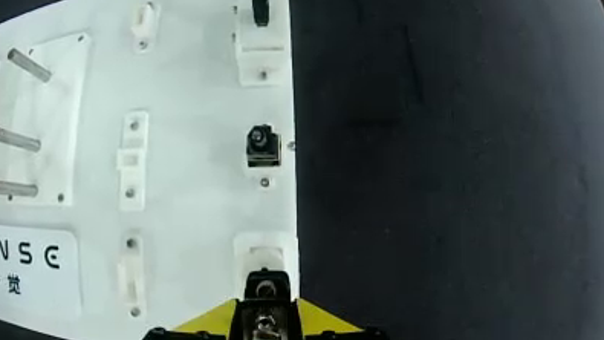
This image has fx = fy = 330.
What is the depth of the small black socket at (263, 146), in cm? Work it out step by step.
Real span ~ 2.1 cm
Edges: (263, 124), (263, 166)
Span in the image = 166 - 124 = 42 px
Distance = focal length * real span / span in the image = 330 * 2.1 / 42 = 16.5 cm
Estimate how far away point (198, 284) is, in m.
0.174
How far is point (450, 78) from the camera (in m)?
0.195
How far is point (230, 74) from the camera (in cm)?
18.3
